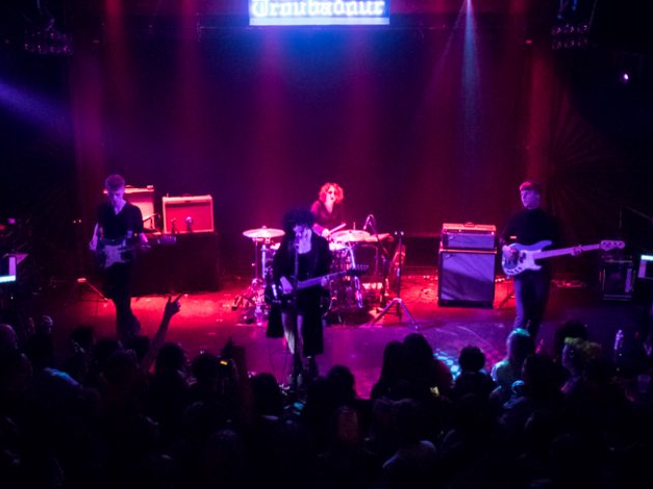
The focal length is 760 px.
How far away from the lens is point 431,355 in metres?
5.21

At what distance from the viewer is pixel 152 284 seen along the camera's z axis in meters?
10.7

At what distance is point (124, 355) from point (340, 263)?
5.15m

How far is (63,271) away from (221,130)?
317cm

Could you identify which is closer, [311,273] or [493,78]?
[311,273]

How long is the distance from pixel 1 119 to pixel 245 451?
8.93 meters

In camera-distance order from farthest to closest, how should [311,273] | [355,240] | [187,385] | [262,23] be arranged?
1. [262,23]
2. [355,240]
3. [311,273]
4. [187,385]

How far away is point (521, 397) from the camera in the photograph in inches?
174

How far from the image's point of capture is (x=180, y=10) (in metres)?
10.9

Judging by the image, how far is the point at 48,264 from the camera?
11.4m

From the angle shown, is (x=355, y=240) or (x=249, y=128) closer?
(x=355, y=240)

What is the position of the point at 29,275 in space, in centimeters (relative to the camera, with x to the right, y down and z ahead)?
(-409, 42, 1051)

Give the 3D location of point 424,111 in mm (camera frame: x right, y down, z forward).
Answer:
(1495, -2028, 11596)

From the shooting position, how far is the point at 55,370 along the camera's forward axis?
4660mm

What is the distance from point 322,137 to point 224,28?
219 cm

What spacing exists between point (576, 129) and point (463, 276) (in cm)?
306

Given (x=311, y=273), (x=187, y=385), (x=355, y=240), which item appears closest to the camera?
(x=187, y=385)

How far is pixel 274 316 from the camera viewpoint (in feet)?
23.0

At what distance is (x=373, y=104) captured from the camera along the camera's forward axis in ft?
38.1

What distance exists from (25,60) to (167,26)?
207cm

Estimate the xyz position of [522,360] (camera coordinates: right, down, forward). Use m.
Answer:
(1.37, 0.81, 5.30)

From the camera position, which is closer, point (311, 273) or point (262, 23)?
point (311, 273)

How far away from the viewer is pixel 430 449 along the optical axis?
12.6 feet
